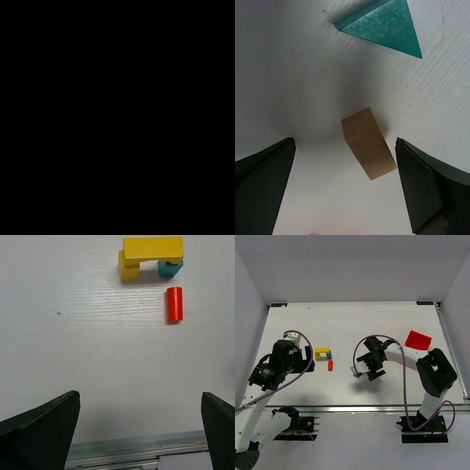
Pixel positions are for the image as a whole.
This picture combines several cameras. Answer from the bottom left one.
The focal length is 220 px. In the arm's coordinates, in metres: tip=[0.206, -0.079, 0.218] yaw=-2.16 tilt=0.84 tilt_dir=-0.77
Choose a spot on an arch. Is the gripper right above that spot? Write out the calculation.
Arch: pixel (152, 247)
Spot straight below the gripper: (120, 374)
Gap right in the picture ≈ 0.036 m
Gap up in the picture ≈ 0.162 m
Picture right, in the arm's axes = (cos(yaw), sin(yaw)) = (cos(-2.16), sin(-2.16)) = (-0.556, -0.831)
Picture up, in the arm's axes = (-sin(yaw), cos(yaw)) = (0.831, -0.556)
Move = gap right × picture right + gap up × picture up = 0.036 × (-0.556, -0.831) + 0.162 × (0.831, -0.556) = (0.115, -0.120) m
Target = tip + move = (0.206, -0.079) + (0.115, -0.120) = (0.321, -0.199) m
Length of the move = √(0.115² + (-0.120)²) = 0.166 m
Lined up (within 0.02 m)? 0.166 ≥ 0.02, so no
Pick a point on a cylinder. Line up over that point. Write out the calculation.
Cylinder: pixel (174, 304)
Spot straight below the gripper: (120, 374)
Gap right in the picture ≈ 0.082 m
Gap up in the picture ≈ 0.108 m
Picture right, in the arm's axes = (cos(yaw), sin(yaw)) = (cos(-2.16), sin(-2.16)) = (-0.556, -0.831)
Picture up, in the arm's axes = (-sin(yaw), cos(yaw)) = (0.831, -0.556)
Move = gap right × picture right + gap up × picture up = 0.082 × (-0.556, -0.831) + 0.108 × (0.831, -0.556) = (0.044, -0.128) m
Target = tip + move = (0.206, -0.079) + (0.044, -0.128) = (0.250, -0.207) m
Length of the move = √(0.044² + (-0.128)²) = 0.135 m
Lined up already (within 0.02 m)? 0.135 ≥ 0.02, so no
